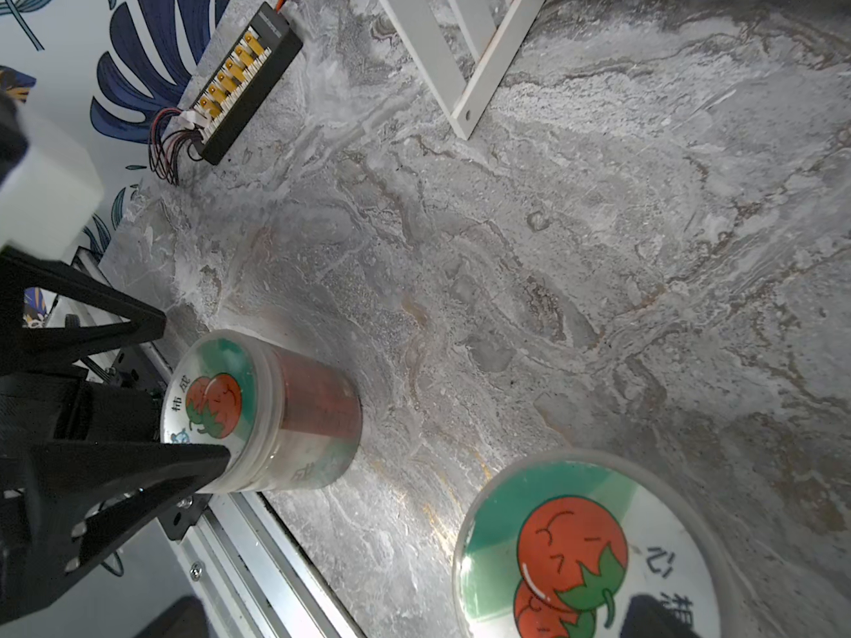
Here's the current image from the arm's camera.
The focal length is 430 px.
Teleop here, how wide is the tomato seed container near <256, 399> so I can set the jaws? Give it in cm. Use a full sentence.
A grasp on the tomato seed container near <256, 399> requires a jaw opening of about 7.3 centimetres.
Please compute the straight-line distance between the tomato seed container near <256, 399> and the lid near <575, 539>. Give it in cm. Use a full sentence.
The 3D distance between the tomato seed container near <256, 399> and the lid near <575, 539> comes to 15.5 centimetres.
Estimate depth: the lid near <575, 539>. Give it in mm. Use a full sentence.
The z-distance from the camera to the lid near <575, 539> is 137 millimetres.
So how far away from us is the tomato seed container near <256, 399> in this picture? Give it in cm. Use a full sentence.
The estimated depth of the tomato seed container near <256, 399> from the camera is 21.4 centimetres.
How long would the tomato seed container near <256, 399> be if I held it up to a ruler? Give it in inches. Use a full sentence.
Taking its longest dimension, the tomato seed container near <256, 399> measures about 4.3 inches.
